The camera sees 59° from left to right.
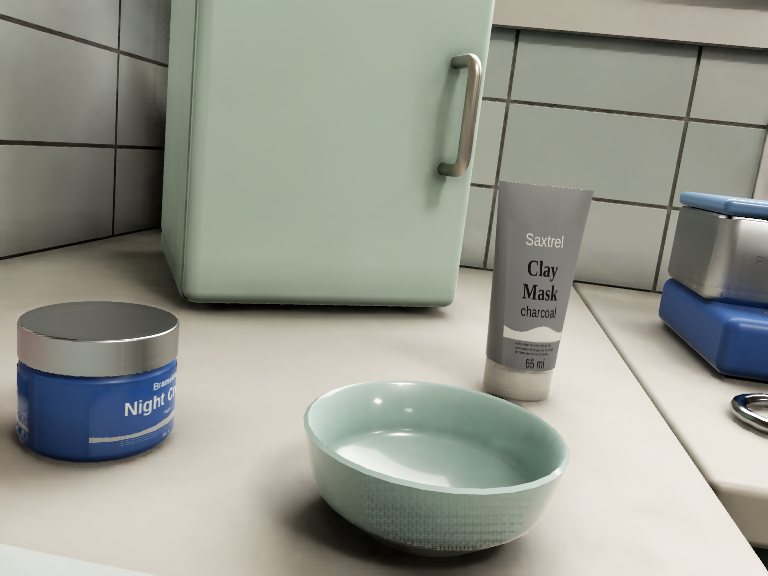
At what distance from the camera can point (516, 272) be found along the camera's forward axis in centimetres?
37.3

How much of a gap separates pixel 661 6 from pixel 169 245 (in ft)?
1.884

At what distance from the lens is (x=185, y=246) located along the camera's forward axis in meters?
0.482

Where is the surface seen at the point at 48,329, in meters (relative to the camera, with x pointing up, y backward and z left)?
(-0.016, -0.255, 0.126)

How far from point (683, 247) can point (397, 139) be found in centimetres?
26.6

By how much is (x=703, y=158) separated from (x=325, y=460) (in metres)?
0.700

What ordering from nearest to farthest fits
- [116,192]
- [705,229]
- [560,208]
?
[560,208] < [705,229] < [116,192]

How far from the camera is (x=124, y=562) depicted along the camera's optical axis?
0.670 feet

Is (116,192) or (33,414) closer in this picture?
(33,414)

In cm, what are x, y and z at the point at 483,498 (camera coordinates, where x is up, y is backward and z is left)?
(-6.2, -19.8, -2.9)

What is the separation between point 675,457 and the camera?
32.9 centimetres

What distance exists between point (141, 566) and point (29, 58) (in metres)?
0.533

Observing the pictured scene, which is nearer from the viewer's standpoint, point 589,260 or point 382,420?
point 382,420

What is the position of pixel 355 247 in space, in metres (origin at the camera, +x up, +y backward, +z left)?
(0.031, -0.519, 0.022)

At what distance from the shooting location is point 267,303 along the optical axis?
509mm

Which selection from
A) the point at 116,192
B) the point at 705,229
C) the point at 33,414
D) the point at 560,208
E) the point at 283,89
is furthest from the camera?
the point at 116,192

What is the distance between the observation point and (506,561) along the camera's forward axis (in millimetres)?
227

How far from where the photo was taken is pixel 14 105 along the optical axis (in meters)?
0.578

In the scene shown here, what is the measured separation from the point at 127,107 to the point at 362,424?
0.613 meters

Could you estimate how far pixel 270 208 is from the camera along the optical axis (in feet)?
1.603

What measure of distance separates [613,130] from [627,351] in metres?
0.353

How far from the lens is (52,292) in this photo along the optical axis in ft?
1.642

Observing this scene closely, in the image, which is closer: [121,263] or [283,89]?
[283,89]
